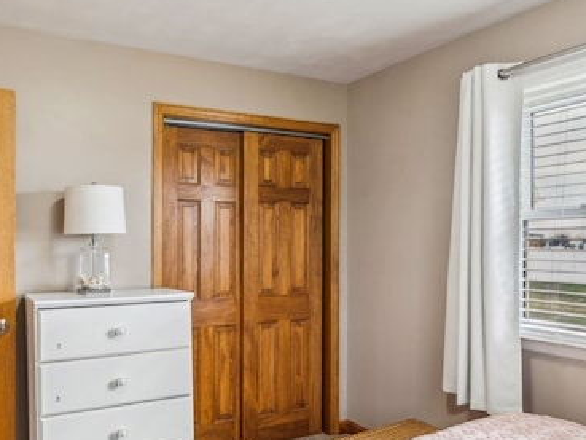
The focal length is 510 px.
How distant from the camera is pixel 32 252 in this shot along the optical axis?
250cm

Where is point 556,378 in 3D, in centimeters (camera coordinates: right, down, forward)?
(118, 73, 248)

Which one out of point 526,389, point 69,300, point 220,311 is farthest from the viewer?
point 220,311

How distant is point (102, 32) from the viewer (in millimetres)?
2689

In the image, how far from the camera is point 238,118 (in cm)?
326

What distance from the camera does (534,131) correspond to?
271 centimetres

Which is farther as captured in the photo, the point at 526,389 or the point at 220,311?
the point at 220,311

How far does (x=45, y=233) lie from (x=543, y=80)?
8.26ft

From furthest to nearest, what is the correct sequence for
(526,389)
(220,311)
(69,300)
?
(220,311), (526,389), (69,300)

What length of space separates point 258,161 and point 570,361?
201cm

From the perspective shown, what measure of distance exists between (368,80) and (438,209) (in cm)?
106

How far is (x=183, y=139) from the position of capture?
3125 mm

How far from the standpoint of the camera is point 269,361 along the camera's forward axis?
3.38 metres

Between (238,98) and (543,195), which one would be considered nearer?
(543,195)

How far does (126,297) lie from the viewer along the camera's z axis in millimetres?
2339

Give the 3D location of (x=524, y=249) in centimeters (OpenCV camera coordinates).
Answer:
(111, 16, 268)

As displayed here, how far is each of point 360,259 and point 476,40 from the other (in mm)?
1443

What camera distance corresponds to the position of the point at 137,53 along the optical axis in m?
2.92

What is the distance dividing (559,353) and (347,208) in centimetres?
163

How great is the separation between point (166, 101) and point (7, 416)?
1.91 metres

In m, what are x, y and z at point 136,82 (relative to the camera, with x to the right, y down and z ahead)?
(-0.90, -0.78, 2.90)

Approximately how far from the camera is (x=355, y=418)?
3.54m
